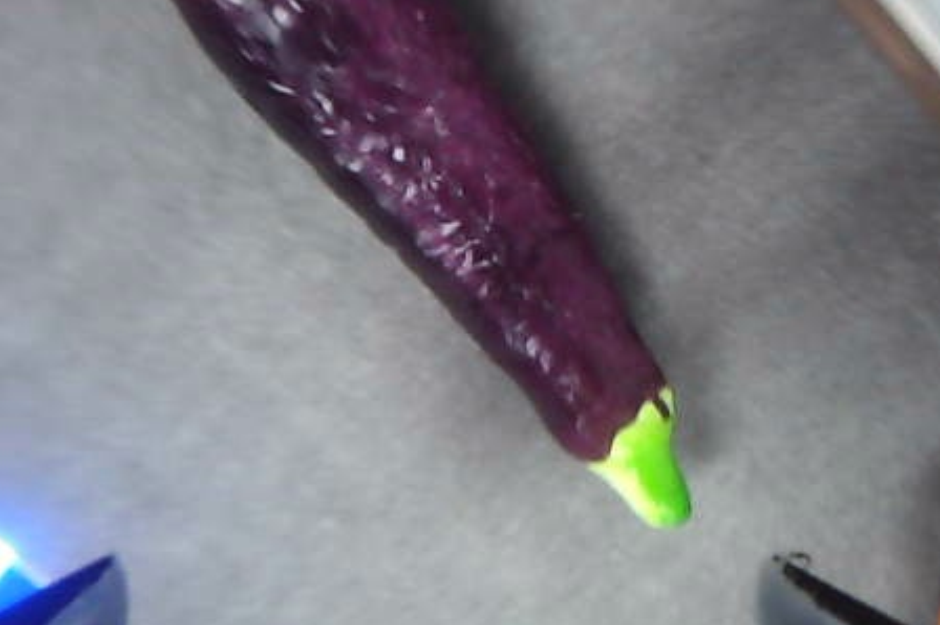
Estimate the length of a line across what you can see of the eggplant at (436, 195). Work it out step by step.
True span: about 3.8 cm
Endpoints: (386, 242), (516, 123)
Span in the image = sqrt((516 - 386)^2 + (242 - 123)^2) = 176 px
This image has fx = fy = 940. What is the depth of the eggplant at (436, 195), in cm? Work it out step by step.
Depth = focal length * true span / span in the image = 940 * 3.8 / 176 = 20.3 cm
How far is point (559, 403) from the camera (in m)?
0.213
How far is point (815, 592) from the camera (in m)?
0.116
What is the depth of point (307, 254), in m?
0.233
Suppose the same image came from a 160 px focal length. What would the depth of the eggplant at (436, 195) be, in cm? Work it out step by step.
Depth = focal length * true span / span in the image = 160 * 3.8 / 176 = 3.5 cm
